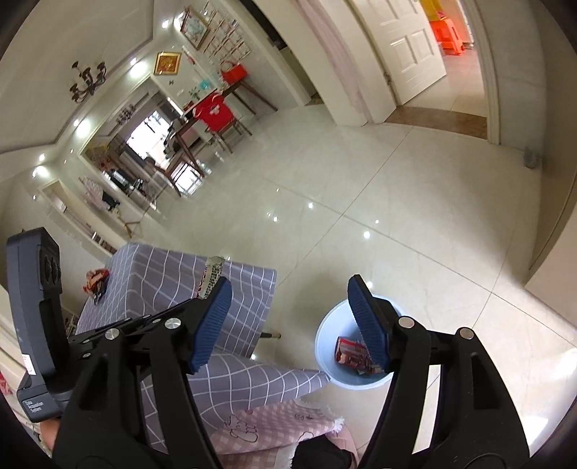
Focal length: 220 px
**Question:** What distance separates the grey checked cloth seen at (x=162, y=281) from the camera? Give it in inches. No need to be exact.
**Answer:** Around 13 inches.

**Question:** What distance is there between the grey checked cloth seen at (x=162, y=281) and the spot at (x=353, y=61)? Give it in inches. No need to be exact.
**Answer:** Around 60 inches.

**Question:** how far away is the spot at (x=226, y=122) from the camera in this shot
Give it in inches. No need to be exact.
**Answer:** Around 103 inches.

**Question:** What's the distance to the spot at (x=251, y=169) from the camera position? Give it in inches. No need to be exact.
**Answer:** Around 83 inches.

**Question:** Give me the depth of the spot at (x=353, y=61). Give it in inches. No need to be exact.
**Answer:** Around 44 inches.

